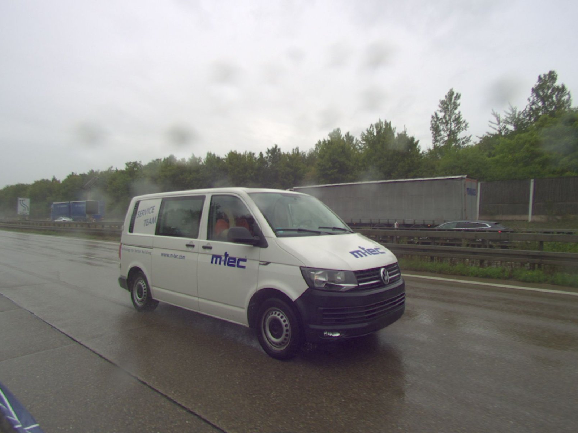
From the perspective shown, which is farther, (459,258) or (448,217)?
(448,217)

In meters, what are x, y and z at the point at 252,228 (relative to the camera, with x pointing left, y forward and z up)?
(0.49, 4.79, -0.15)

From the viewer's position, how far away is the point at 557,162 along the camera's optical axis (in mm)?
30173

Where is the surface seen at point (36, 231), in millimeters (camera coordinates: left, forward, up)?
(25190, 35816, -1496)

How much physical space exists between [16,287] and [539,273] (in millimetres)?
11862

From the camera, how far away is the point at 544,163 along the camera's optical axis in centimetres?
3109

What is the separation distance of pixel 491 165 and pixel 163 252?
112ft

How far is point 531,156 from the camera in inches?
1241

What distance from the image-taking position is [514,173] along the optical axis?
100ft

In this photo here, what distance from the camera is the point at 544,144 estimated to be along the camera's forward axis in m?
31.7

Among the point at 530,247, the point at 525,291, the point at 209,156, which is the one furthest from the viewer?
the point at 209,156

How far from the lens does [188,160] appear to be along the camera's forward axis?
2531 inches

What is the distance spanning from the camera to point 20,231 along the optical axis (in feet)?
127

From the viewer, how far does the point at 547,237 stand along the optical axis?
28.6 feet

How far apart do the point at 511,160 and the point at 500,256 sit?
106 ft

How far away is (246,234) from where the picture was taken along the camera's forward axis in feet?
15.9

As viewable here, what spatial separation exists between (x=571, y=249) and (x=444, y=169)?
91.2ft

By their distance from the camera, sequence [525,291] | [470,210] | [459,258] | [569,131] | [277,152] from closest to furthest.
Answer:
[525,291], [459,258], [470,210], [569,131], [277,152]

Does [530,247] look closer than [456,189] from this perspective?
Yes

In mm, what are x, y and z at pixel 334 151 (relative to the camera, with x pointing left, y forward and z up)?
(-5527, 43824, 7671)

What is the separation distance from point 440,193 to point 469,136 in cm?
3193

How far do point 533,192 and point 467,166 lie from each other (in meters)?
5.48

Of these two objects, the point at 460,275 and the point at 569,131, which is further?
the point at 569,131
